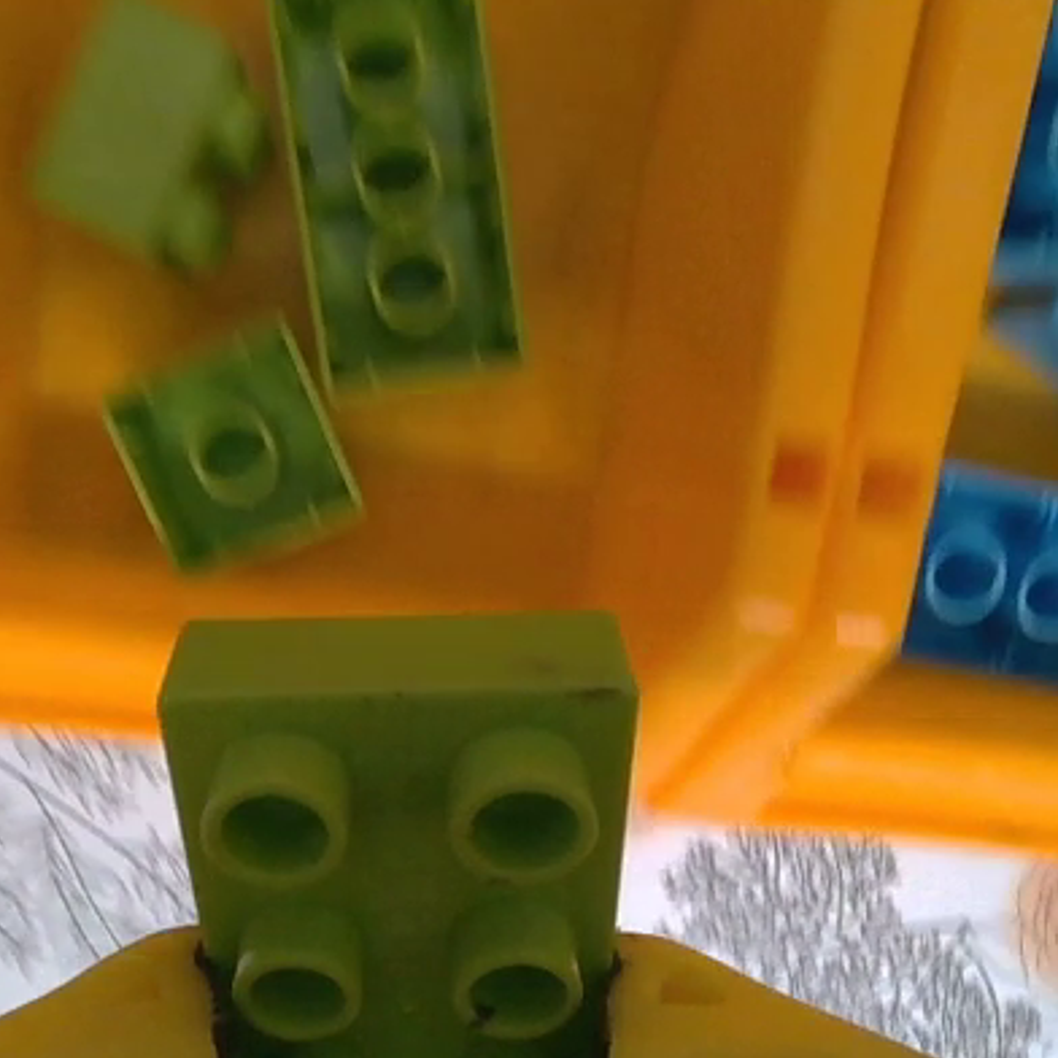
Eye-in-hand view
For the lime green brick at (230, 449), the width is 3.1 cm.
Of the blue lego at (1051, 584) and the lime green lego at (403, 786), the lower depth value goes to the lime green lego.
